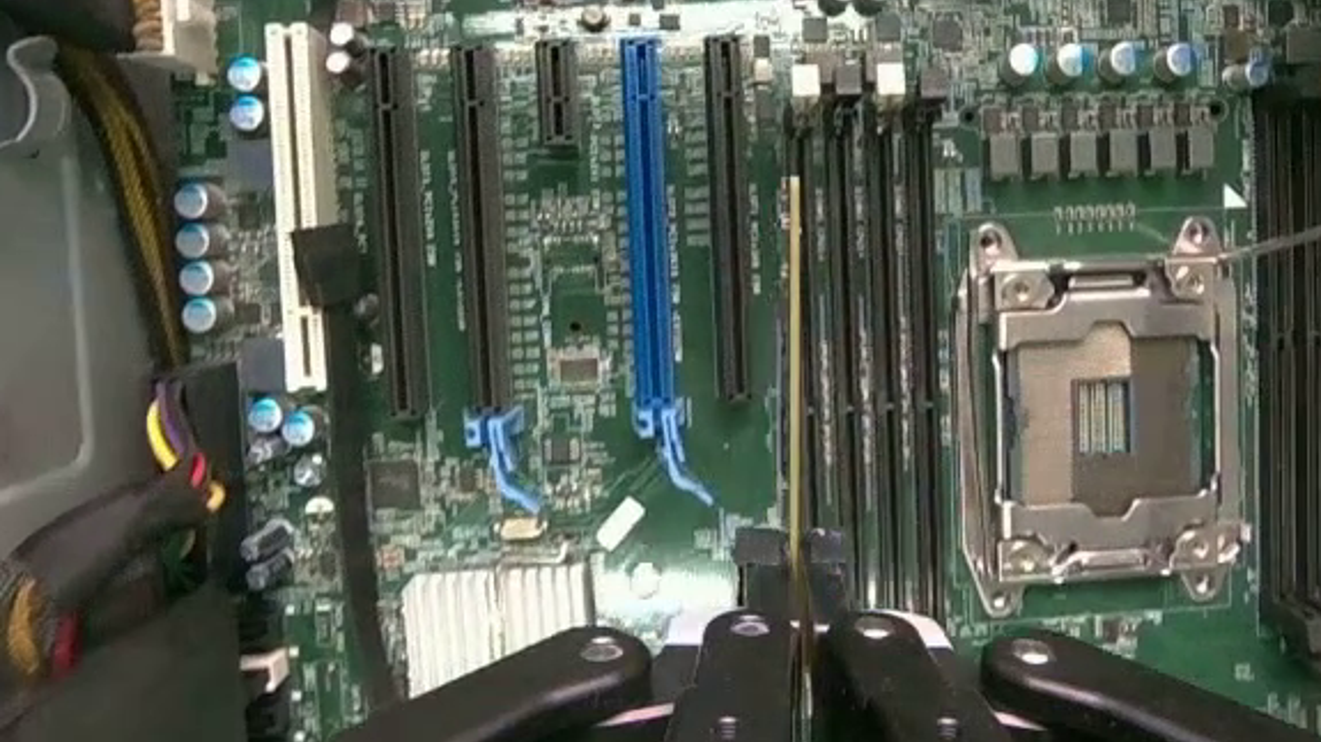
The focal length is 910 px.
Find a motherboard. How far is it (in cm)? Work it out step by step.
Location: (605, 118)
Opposite edges: (192, 326), (1273, 285)
Size in the image = √((1273 − 192)² + (326 − 285)²) = 1082 px
Actual size ≈ 27.3 cm
Depth = focal length × actual size / size in the image = 910 × 27.3 / 1082 = 23.0 cm
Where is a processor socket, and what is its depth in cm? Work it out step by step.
Location: (1094, 366)
Opposite edges: (1092, 261), (1103, 578)
Size in the image = √((1103 − 1092)² + (578 − 261)²) = 317 px
Actual size ≈ 8.3 cm
Depth = focal length × actual size / size in the image = 910 × 8.3 / 317 = 23.8 cm
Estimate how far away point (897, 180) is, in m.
0.229
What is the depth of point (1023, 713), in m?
0.096
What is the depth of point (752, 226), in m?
0.229
